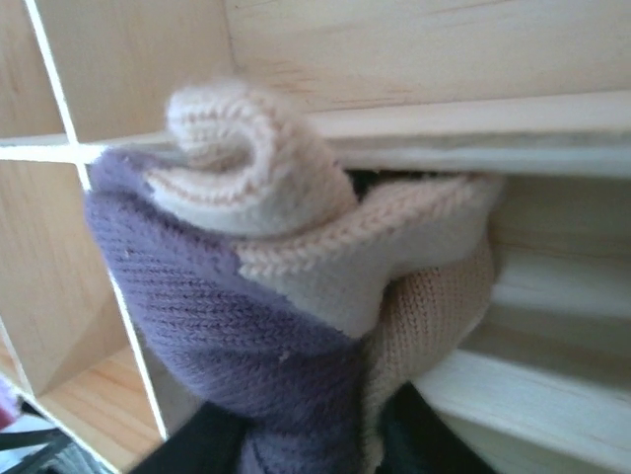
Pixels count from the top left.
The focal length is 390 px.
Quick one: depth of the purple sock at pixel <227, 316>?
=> 0.059 meters
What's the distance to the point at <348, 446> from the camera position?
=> 0.069 meters
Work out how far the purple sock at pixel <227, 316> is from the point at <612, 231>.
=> 0.068 meters
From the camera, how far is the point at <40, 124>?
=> 0.160 meters
